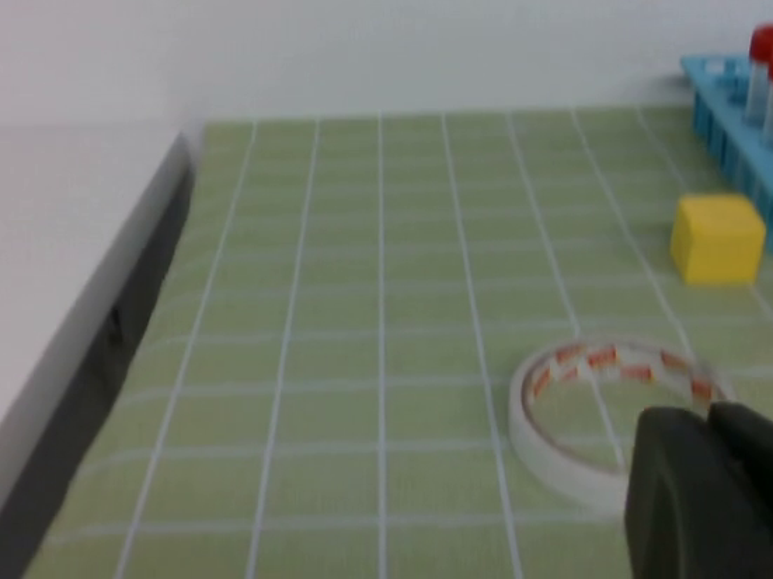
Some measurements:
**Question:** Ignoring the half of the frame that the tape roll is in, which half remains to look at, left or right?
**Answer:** left

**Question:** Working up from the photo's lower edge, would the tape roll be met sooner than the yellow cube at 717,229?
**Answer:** yes

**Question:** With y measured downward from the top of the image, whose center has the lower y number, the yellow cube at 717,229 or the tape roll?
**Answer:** the yellow cube

